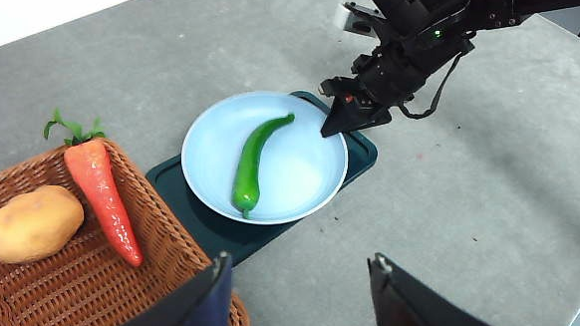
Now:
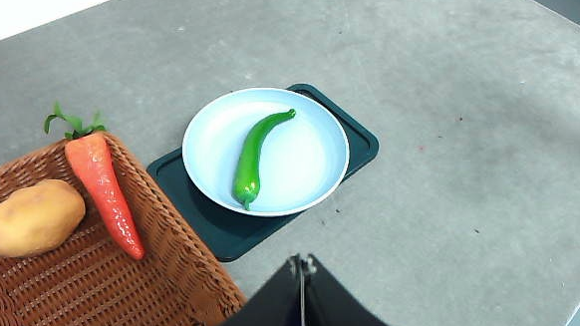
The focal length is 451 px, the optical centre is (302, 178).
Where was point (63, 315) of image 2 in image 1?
[60, 322]
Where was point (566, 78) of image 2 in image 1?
[563, 87]
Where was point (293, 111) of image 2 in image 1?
[292, 115]
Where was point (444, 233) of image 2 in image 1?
[443, 241]
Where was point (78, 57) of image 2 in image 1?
[78, 63]
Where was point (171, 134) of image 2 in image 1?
[171, 140]
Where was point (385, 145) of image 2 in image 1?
[383, 152]
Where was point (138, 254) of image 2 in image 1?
[136, 261]
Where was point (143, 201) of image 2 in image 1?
[141, 208]
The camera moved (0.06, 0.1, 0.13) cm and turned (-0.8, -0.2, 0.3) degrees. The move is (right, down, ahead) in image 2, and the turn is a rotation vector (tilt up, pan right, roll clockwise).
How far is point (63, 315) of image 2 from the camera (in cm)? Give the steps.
Match in image 1: (60, 322)
Lens distortion: small
Corrected for the turn = (60, 322) rotated by (0.8, 0.2, -0.3) degrees = (64, 316)
Disparity in x = 64 − 63 = 1 px, too small to triangulate
Depth by eye ≈ 42.2 cm
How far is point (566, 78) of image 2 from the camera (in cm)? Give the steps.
Match in image 1: (563, 87)
Lens distortion: small
Corrected for the turn = (563, 87) rotated by (0.8, 0.2, -0.3) degrees = (565, 79)
Disparity in x = 565 − 566 = -1 px, too small to triangulate
Depth by eye ≈ 71.3 cm
